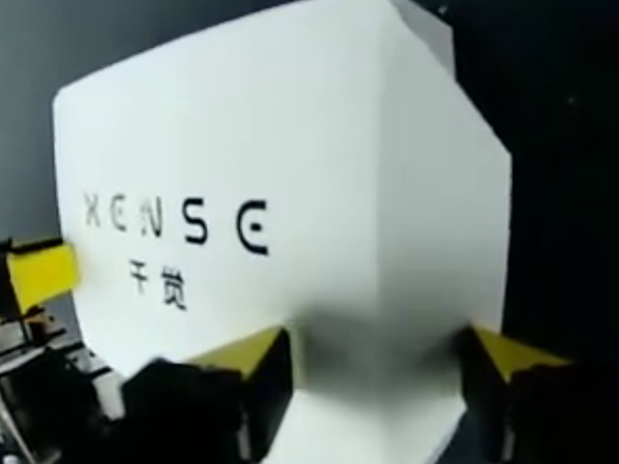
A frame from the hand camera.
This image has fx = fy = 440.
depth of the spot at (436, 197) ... 3.9 in
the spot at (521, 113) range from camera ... 4.4 in
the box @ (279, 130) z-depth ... 4.2 in
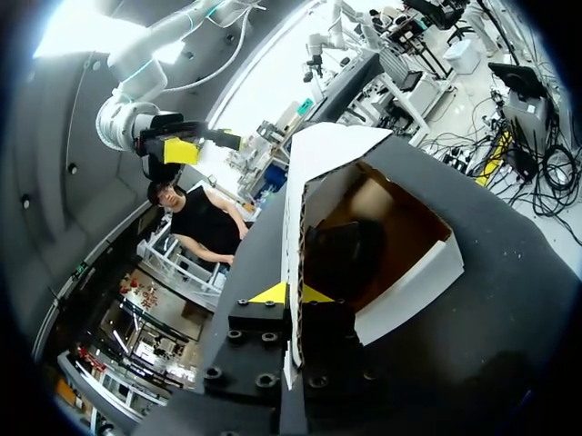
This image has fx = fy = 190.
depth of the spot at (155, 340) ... 138.3 in
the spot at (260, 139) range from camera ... 180.4 in
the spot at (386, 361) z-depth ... 3.3 in
